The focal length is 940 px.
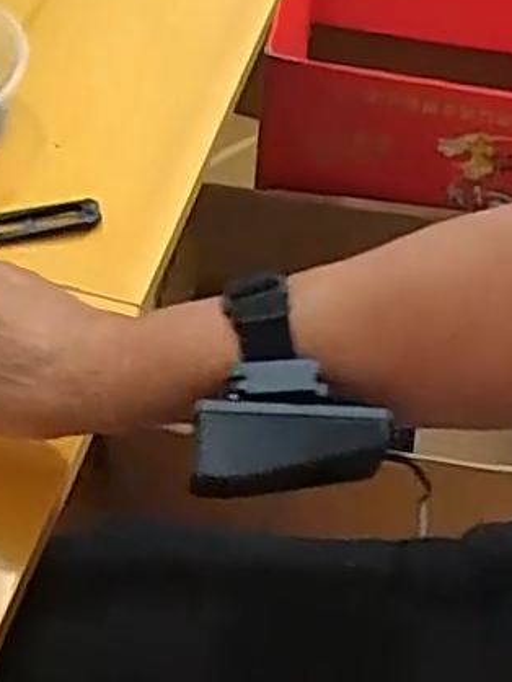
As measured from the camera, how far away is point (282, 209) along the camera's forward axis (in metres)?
0.952

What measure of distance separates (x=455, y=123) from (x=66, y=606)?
0.617 m

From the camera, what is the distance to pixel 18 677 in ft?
1.384

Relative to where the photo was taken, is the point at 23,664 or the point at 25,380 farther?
the point at 23,664

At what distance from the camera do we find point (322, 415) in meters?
0.334

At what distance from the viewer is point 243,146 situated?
1324 mm

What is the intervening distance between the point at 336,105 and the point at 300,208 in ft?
0.384

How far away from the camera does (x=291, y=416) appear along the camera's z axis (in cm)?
33.2

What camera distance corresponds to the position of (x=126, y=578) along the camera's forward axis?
0.427 meters

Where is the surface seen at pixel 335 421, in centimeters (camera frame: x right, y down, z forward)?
(2.8, 2.8, 33.3)

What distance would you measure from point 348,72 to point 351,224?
0.164 meters

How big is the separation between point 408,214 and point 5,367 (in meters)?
0.664

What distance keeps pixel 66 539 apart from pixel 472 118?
60.5 centimetres

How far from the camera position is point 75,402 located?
1.171 feet

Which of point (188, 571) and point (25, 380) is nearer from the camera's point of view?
point (25, 380)

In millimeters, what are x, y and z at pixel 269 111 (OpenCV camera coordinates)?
(13, -224, 906)

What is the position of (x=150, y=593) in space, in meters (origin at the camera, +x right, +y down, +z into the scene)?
(-0.048, 0.114, 0.428)

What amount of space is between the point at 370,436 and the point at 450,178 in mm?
638

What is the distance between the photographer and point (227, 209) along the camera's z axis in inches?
37.33

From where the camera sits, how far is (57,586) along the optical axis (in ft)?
1.389
